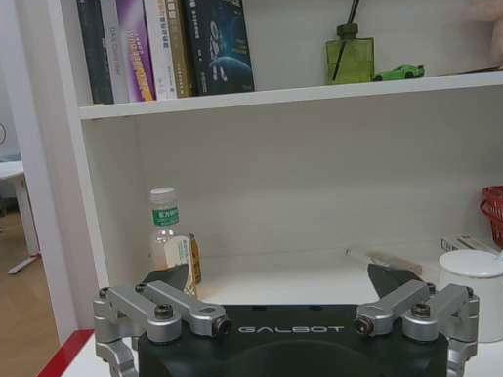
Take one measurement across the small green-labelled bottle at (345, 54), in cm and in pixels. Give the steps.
True size ≈ 8.9 cm
Opposite edges: (326, 54), (373, 54)
Apparent size = 373 − 326 = 47 px
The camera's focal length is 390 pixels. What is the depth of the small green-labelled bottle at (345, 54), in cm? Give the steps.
Distance = focal length × true size / apparent size = 390 × 8.9 / 47 = 73.9 cm
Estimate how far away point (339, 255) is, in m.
0.82
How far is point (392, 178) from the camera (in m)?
0.82
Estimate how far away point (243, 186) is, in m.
0.83
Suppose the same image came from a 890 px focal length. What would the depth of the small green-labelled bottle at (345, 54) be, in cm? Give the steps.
Distance = focal length × true size / apparent size = 890 × 8.9 / 47 = 168.5 cm
